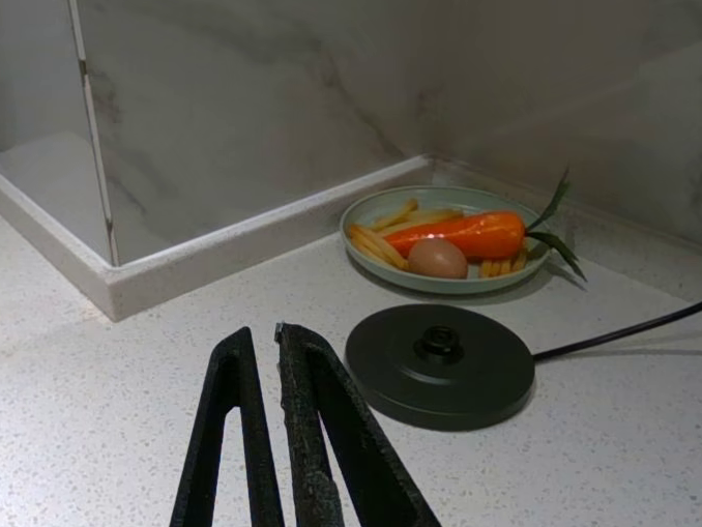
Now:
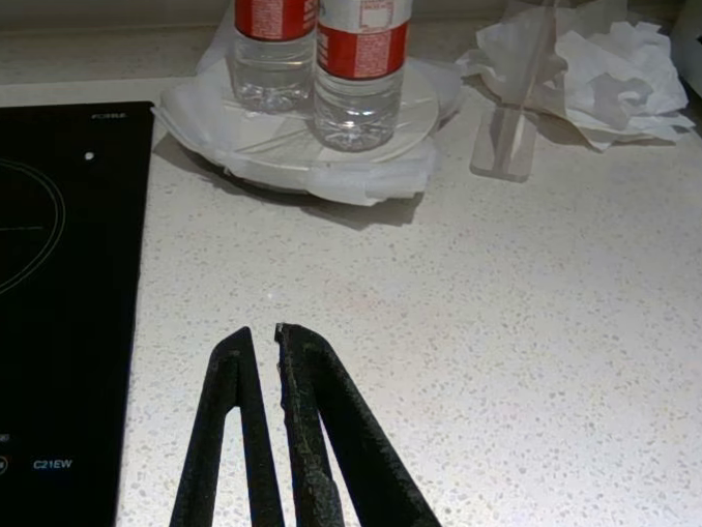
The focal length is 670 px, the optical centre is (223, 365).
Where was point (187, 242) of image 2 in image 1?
[290, 313]
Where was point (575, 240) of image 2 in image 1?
[617, 306]
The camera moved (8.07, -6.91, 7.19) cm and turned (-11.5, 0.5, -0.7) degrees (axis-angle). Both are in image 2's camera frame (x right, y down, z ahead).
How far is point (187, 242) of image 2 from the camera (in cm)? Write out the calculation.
Match in image 1: (290, 313)
Lens distortion: small
With the camera's turn undone = (290, 313) rotated by (11.5, -0.5, 0.7) degrees = (288, 175)
Parallax in x = 288 - 187 = 101 px
Pixels from centre = 288 - 223 = 65 px
Depth = (focal length * move right - pixels from centre * move ahead) / parallax = (670 * 8.07 - 65 * 7.19) / 101 = (5406.9 - 467.35) / 101 = 4939.55 / 101 = 48.9 cm
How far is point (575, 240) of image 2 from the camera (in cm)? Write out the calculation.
Match in image 1: (617, 306)
Lens distortion: small
With the camera's turn undone = (617, 306) rotated by (11.5, -0.5, 0.7) degrees = (626, 172)
Parallax in y = 172 - 240 = -68 px
Pixels from centre = 172 - 365 = -193 px
Depth = (focal length * move down - pixels from centre * move ahead) / parallax = (670 * (-6.91) - (-193) * 7.19) / (-68) = (-4629.7 - (-1387.67)) / (-68) = -3242.03 / (-68) = 47.7 cm
